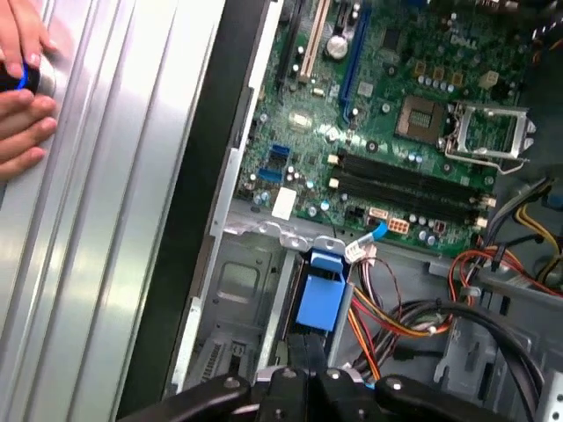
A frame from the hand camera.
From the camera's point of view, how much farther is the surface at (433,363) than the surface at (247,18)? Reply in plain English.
The camera's distance to the surface at (433,363) is greater than its distance to the surface at (247,18) by 176 mm.
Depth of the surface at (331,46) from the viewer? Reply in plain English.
The surface at (331,46) is at a depth of 319 mm.
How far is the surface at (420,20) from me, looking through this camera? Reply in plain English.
From where the picture was taken, the surface at (420,20) is about 329 mm away.
